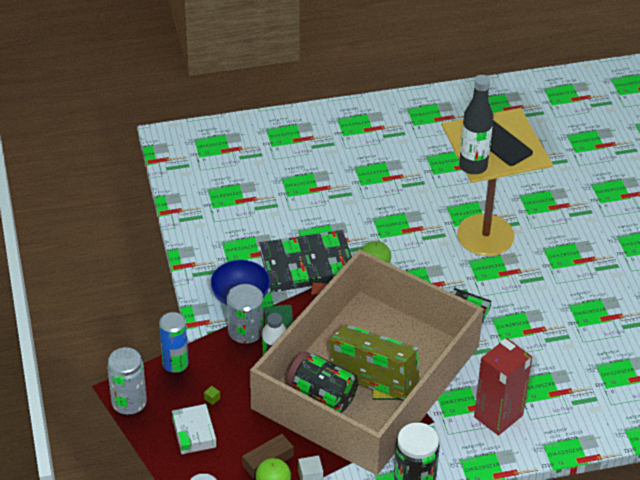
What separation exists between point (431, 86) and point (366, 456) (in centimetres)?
116.9

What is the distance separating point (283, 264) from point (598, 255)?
0.696 m

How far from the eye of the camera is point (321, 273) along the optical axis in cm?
368.4

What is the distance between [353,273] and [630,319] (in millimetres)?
598

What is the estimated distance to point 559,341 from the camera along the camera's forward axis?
3591mm

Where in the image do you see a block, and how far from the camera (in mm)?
(310, 468), 3301 mm

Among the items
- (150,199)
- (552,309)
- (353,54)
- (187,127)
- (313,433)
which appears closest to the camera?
(313,433)

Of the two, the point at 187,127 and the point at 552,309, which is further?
the point at 187,127

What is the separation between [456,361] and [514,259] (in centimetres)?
37.4

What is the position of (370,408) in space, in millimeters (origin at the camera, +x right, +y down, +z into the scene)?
(102, 340, 3454)

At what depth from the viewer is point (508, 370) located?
10.798 ft

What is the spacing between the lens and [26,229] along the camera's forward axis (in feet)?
15.293

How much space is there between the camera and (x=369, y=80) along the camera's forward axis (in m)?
5.116

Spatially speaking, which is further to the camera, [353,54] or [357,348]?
[353,54]

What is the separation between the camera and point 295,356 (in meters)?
3.519

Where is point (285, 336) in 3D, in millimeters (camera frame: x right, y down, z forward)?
(-69, 193, 3430)

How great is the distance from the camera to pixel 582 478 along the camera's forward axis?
4.101 m

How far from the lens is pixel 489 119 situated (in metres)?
3.443

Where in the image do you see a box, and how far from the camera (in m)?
(194, 429), 3.380 m
